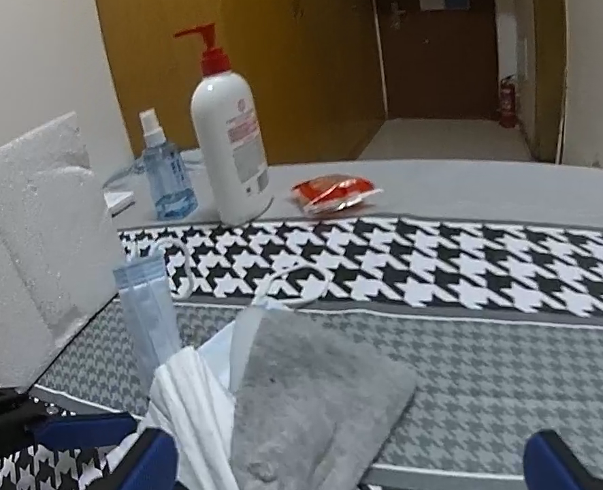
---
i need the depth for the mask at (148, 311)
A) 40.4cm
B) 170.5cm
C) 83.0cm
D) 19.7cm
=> D)
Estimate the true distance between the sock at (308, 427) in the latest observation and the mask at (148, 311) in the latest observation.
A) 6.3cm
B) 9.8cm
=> B)
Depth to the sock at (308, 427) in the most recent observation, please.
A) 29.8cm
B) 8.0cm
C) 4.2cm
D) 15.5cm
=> D)
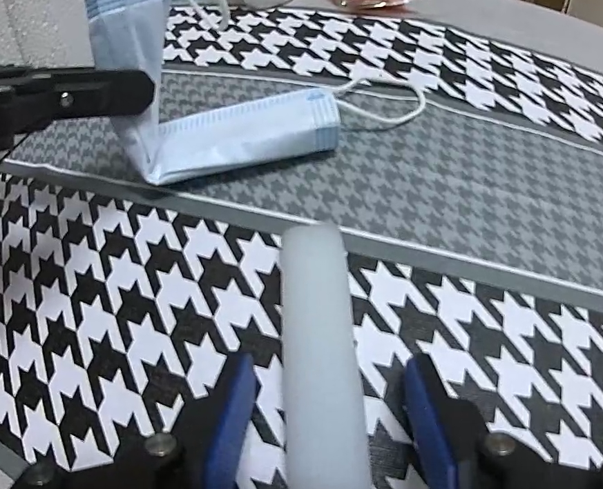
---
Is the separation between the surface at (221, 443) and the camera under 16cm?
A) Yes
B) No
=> A)
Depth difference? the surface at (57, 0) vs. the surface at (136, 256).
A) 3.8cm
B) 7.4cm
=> A)
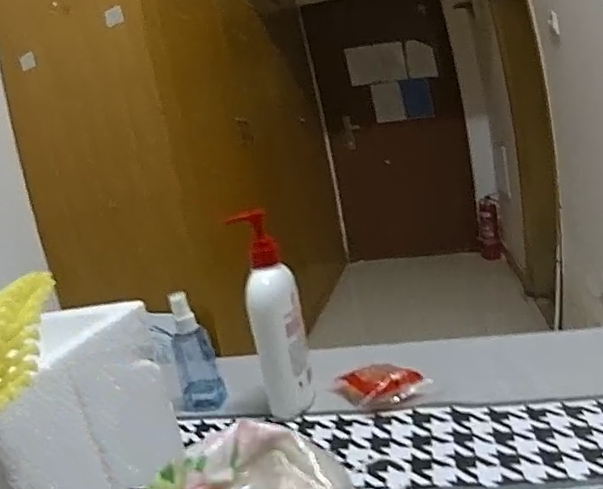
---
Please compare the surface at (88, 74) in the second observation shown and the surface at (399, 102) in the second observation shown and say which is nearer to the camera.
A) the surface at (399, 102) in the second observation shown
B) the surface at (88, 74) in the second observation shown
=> B)
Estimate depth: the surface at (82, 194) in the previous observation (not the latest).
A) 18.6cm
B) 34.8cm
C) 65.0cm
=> A)
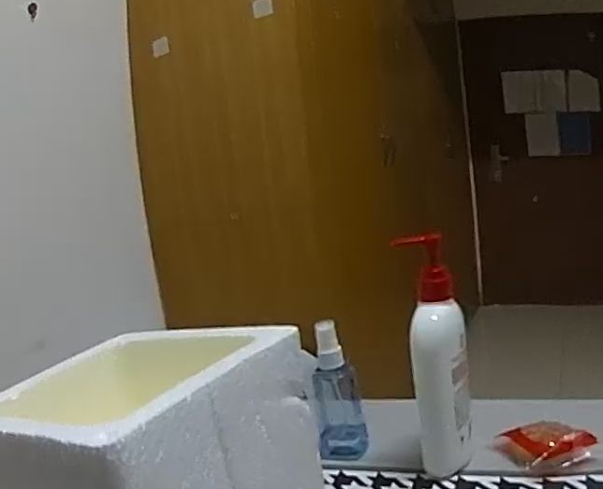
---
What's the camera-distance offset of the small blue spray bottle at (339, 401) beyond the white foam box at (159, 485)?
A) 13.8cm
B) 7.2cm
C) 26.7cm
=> C)
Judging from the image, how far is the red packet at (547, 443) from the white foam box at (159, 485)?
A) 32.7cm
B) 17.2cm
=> A)
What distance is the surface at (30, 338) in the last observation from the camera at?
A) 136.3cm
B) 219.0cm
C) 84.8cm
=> A)
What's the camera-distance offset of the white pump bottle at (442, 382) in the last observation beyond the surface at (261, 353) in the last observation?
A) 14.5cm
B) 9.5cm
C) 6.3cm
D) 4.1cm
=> B)
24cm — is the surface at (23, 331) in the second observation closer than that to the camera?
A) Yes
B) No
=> A)
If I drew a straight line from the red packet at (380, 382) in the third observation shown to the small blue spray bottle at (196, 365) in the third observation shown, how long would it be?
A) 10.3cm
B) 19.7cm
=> B)
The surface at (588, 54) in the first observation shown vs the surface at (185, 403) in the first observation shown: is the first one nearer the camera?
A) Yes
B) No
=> B)
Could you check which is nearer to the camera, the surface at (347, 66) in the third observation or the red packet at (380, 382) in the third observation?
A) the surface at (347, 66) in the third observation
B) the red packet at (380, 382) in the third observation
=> B)
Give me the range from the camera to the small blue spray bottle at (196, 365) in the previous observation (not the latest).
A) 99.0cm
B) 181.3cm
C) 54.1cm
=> C)
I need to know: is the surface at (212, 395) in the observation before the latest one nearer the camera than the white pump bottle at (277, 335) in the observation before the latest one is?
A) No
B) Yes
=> A)
